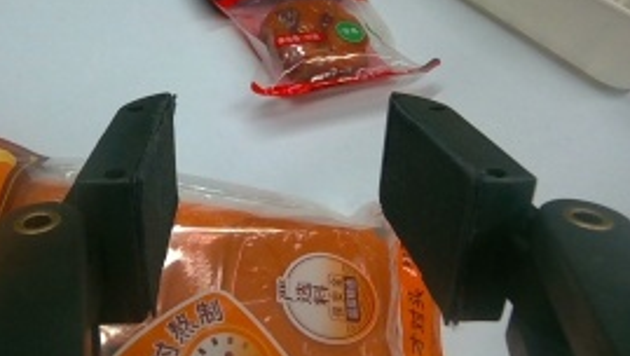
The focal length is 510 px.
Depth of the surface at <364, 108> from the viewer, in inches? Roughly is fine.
11in.
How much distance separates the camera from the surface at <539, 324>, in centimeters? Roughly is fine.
8cm.
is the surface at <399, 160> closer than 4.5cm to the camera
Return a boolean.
False
